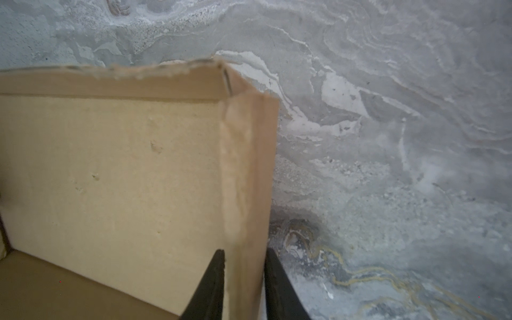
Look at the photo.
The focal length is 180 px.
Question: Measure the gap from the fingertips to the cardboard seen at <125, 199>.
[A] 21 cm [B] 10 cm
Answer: B

